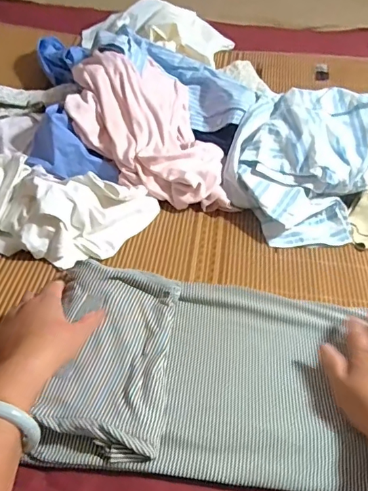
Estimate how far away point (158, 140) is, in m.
0.688
